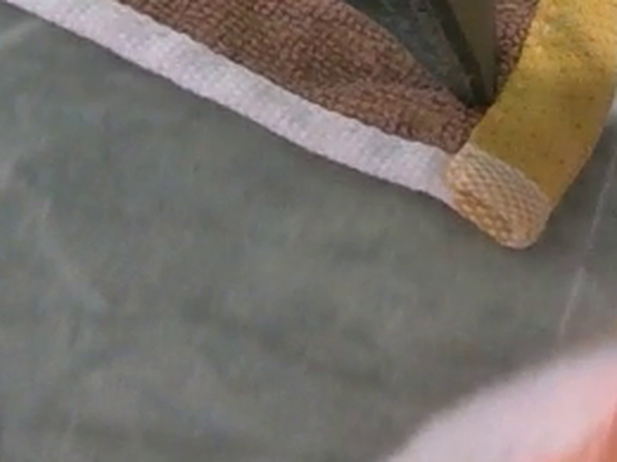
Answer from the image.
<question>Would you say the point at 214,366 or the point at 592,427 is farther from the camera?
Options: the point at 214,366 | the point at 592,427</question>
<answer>the point at 214,366</answer>
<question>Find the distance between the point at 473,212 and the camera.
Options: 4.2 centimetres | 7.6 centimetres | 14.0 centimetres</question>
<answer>14.0 centimetres</answer>
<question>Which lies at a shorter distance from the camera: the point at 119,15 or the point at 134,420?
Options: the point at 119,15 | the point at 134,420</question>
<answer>the point at 134,420</answer>
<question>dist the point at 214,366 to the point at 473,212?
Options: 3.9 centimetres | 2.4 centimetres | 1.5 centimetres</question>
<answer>3.9 centimetres</answer>
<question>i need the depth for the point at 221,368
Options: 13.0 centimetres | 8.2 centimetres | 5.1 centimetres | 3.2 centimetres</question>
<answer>13.0 centimetres</answer>
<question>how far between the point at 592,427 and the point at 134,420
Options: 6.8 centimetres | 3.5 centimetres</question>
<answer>6.8 centimetres</answer>
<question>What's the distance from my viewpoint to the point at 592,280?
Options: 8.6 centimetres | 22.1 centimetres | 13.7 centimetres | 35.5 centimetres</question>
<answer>13.7 centimetres</answer>
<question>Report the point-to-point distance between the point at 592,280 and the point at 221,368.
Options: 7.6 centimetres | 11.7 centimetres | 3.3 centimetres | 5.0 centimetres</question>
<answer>5.0 centimetres</answer>
